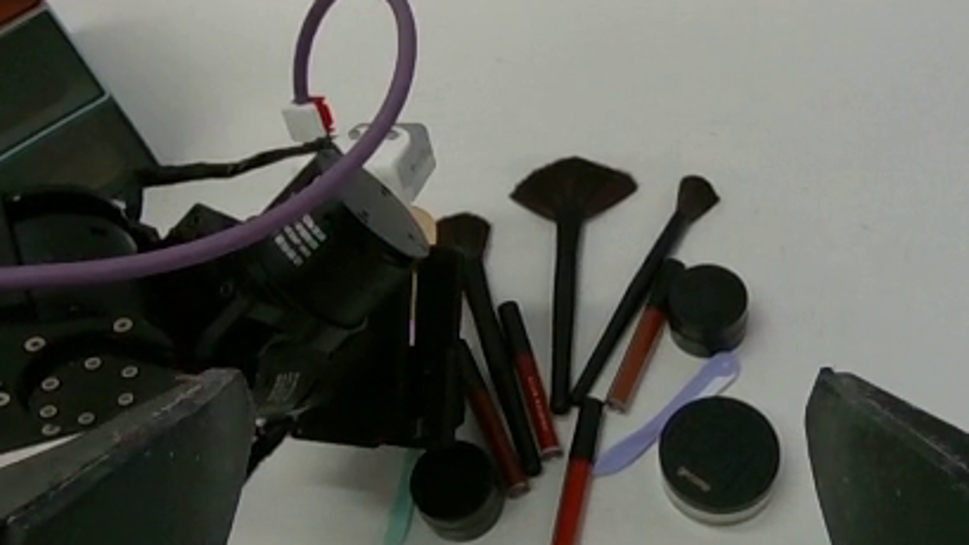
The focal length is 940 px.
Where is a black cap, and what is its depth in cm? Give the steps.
Pixel: (716, 451)
Endpoints: (720, 399), (720, 522)
Span in pixels = 522 - 399 = 123 px
Physical span ≈ 6.4 cm
Depth = focal length × physical span / span in pixels = 940 × 6.4 / 123 = 48.9 cm
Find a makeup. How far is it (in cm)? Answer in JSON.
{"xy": [591, 415], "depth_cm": 52.0}
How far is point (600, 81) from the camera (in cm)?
68.3
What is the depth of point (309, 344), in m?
0.36
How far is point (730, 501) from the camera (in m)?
0.46
